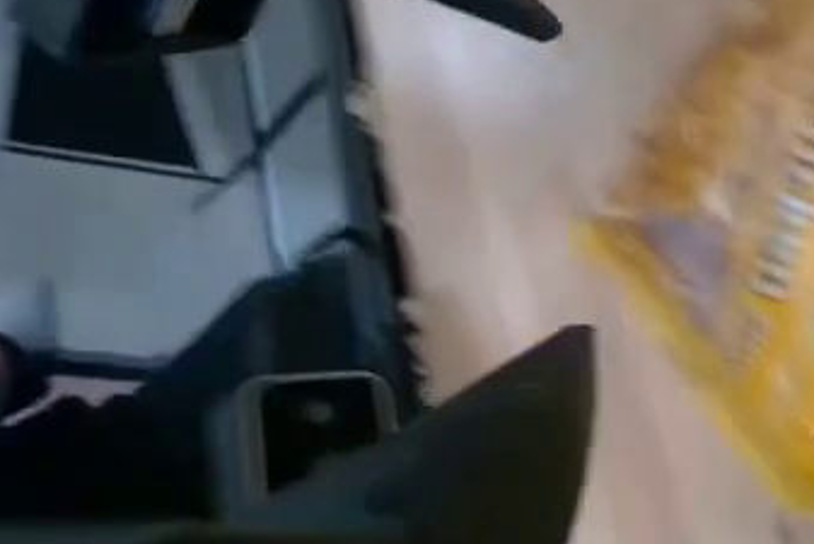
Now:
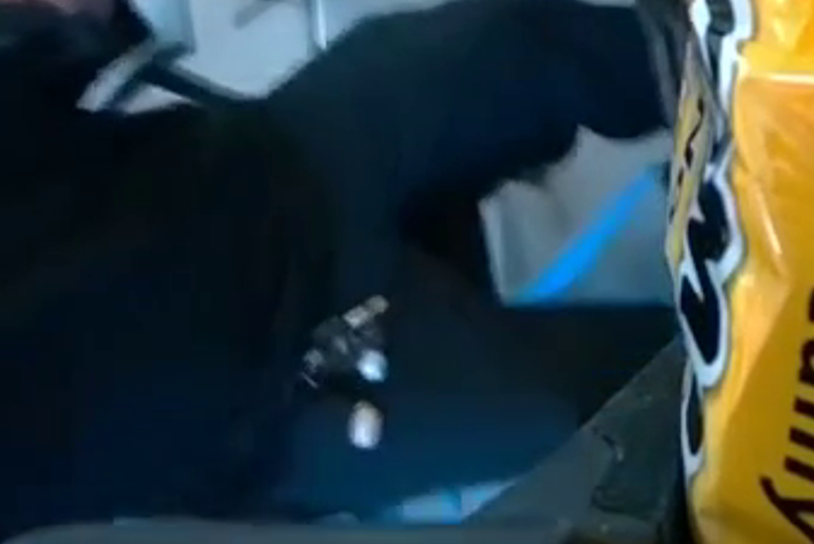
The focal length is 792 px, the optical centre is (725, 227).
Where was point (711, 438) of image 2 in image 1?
moved
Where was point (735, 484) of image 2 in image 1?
moved
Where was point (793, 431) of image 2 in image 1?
moved
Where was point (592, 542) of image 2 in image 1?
on the gripper
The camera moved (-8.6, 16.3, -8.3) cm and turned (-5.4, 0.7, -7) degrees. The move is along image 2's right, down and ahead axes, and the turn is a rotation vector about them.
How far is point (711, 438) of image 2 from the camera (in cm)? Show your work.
Match in image 1: it moved, so can't triangulate
Estimated depth ≈ 6.3 cm
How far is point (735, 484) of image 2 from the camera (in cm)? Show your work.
Match in image 1: it moved, so can't triangulate
Estimated depth ≈ 6.2 cm
